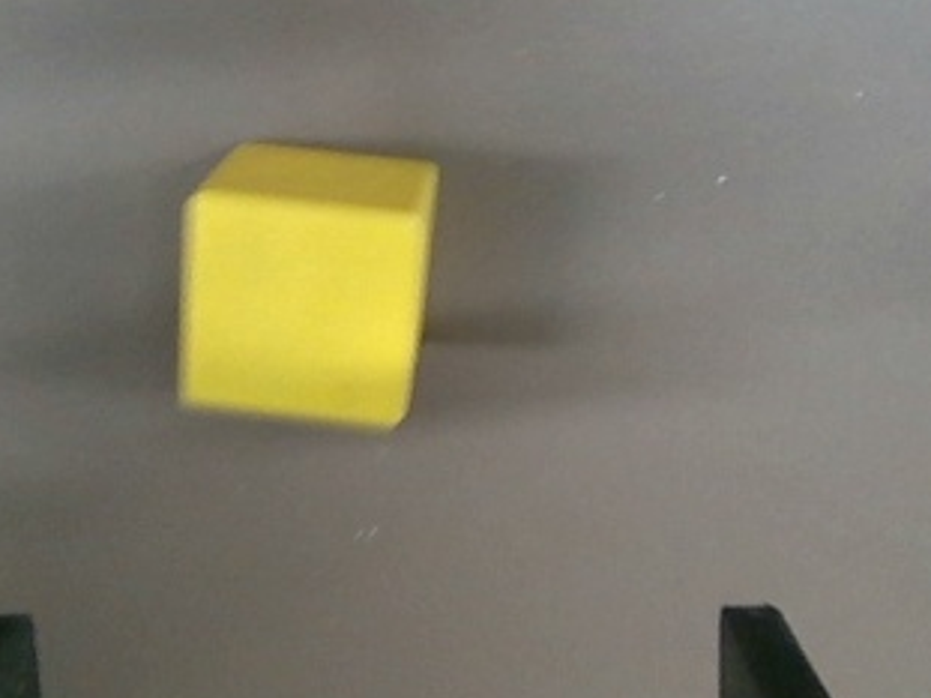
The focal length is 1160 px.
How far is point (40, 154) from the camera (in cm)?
29.5
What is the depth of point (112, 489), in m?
0.321
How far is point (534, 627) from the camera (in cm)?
32.7
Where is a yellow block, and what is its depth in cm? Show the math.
Pixel: (306, 244)
Opposite edges: (287, 414), (317, 149)
Apparent size = sqrt((317 - 287)**2 + (414 - 149)**2) = 267 px
Physical size ~ 6.5 cm
Distance from the camera = focal length * physical size / apparent size = 1160 * 6.5 / 267 = 28.2 cm
